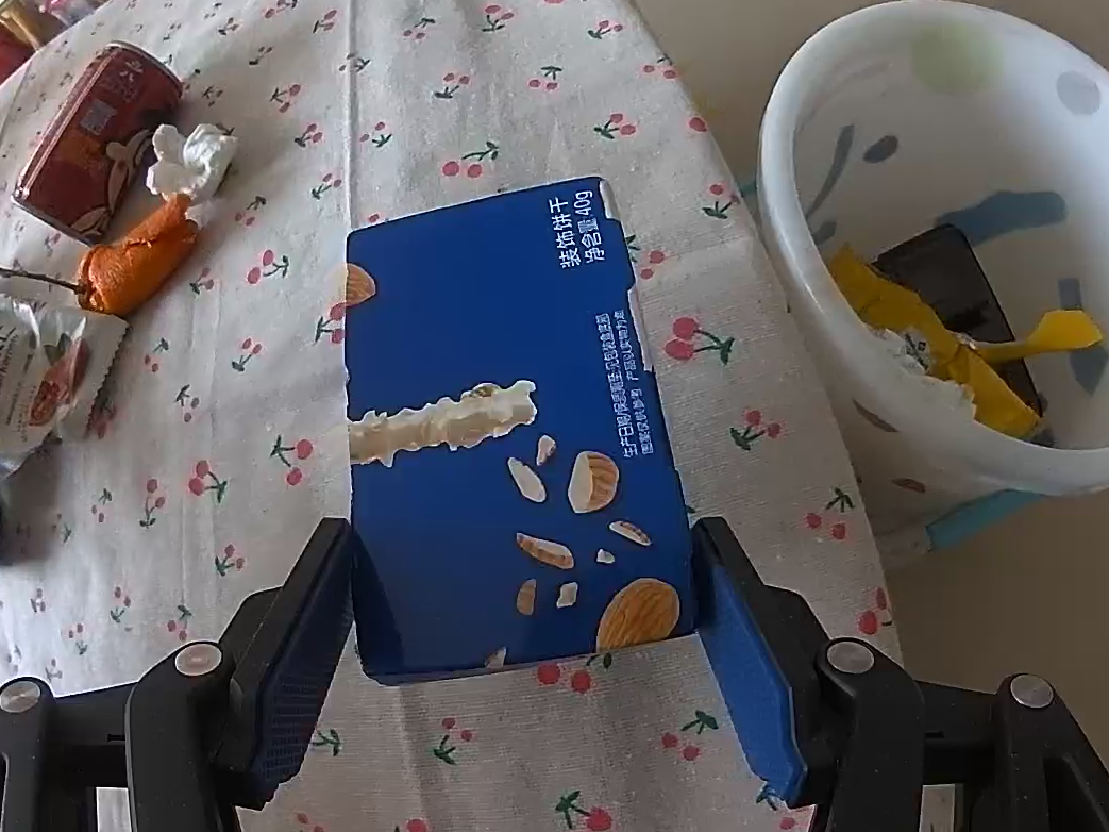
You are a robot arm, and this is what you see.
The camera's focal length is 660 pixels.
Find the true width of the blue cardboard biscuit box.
5.5 centimeters
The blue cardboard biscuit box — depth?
11.2 centimeters
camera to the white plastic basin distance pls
27.9 centimeters
